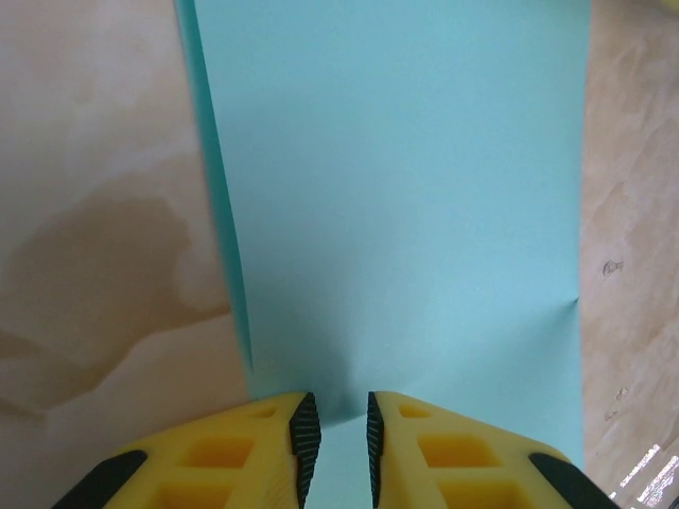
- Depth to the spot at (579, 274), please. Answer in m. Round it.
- Around 0.14 m.
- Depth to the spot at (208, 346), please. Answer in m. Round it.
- Around 0.08 m.
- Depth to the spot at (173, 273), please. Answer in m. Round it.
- Around 0.07 m.
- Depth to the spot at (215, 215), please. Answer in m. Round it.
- Around 0.07 m.
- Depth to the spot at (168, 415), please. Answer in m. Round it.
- Around 0.08 m.
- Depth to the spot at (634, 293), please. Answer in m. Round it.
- Around 0.16 m.
